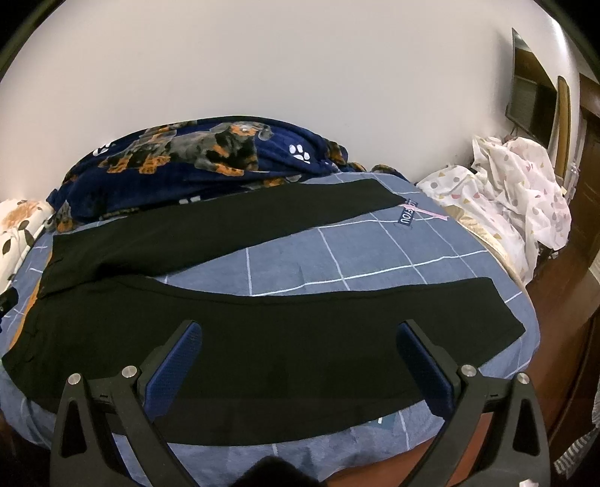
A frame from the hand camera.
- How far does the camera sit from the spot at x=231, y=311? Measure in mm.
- ~253 millimeters
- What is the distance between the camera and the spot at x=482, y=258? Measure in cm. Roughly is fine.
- ~35 centimeters
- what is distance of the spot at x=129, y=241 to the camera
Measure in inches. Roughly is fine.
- ~12 inches
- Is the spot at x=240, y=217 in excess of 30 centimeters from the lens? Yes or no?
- Yes
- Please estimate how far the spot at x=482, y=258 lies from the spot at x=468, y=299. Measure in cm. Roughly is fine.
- ~15 centimeters
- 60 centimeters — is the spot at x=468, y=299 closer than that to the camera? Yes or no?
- Yes
